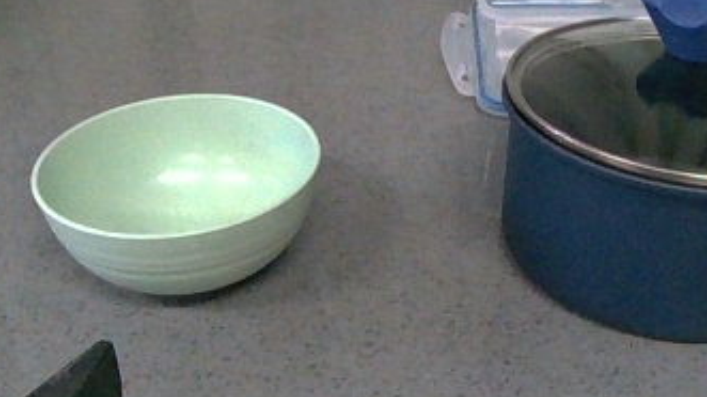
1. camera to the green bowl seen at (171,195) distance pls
46 centimeters
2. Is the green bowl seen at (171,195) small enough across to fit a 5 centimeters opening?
Nope
